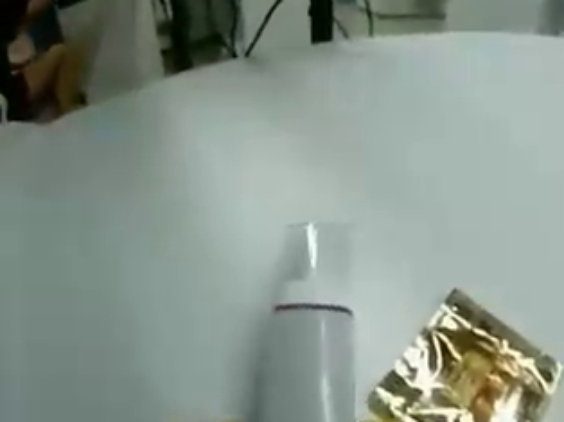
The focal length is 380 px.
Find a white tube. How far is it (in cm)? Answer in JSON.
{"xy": [304, 415], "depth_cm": 10.5}
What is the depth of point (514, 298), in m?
0.16
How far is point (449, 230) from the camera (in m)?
0.18
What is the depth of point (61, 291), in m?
0.16
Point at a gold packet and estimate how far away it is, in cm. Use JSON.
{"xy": [473, 383], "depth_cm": 13.1}
